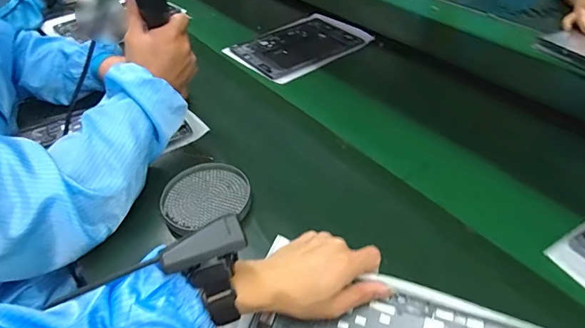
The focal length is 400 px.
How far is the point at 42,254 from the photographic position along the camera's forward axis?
454mm

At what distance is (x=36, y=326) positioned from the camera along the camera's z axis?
290 mm

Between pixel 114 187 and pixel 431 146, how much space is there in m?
0.573

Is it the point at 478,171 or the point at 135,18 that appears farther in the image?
the point at 478,171

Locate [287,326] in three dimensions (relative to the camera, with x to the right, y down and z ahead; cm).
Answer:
(-0.4, 15.2, 37.7)

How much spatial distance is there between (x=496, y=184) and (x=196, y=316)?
0.607 metres

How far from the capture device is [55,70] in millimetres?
688

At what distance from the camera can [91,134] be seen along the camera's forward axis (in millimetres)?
488

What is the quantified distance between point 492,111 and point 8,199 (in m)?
0.782

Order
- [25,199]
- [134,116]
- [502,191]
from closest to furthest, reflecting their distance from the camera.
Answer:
1. [25,199]
2. [134,116]
3. [502,191]

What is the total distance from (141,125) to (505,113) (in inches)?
25.71

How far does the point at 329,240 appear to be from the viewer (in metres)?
0.378

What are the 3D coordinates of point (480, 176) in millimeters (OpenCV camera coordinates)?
(349, 24, 738)

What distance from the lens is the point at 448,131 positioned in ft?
2.562

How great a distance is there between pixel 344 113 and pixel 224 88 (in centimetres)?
26.1

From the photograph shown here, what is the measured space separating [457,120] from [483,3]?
72.8 cm

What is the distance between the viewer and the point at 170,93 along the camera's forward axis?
1.767 feet

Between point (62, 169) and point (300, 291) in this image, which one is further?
point (62, 169)

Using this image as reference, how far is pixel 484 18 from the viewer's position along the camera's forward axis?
999 millimetres

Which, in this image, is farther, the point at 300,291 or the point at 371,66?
the point at 371,66

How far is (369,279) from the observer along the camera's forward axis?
0.365 metres

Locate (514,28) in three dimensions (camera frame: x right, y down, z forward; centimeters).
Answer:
(52.5, -32.0, 93.0)

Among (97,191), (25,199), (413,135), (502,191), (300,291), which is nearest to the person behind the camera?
(300,291)
